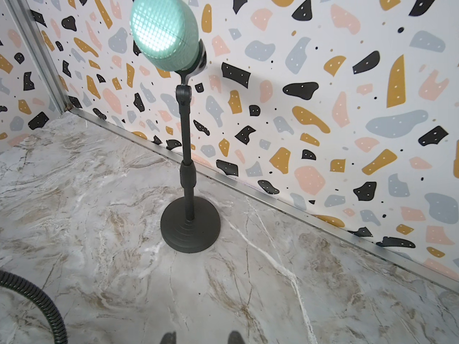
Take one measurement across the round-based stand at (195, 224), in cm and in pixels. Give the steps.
Real span ≈ 11.3 cm
Opposite edges: (160, 226), (220, 223)
Apparent span = sqrt((220 - 160)^2 + (226 - 223)^2) = 60 px
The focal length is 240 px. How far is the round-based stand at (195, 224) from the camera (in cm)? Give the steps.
Depth = focal length * real span / apparent span = 240 * 11.3 / 60 = 45.2 cm
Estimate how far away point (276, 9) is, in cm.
32.1
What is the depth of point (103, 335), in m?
0.357
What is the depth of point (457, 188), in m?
0.343
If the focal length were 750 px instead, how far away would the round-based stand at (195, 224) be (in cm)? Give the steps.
Depth = focal length * real span / apparent span = 750 * 11.3 / 60 = 141.2 cm
